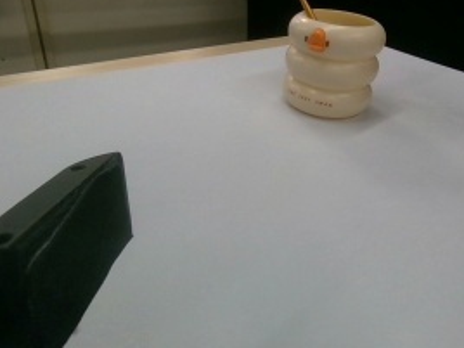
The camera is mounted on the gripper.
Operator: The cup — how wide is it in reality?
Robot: 96 millimetres.
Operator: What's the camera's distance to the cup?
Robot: 358 millimetres.
